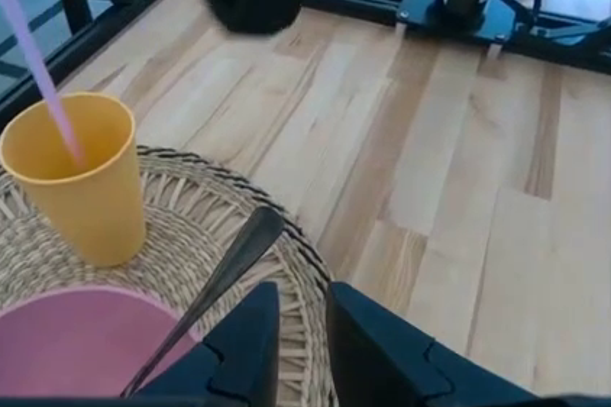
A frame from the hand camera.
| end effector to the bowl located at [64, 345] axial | 13.8 centimetres |
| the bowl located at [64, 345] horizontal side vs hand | left |
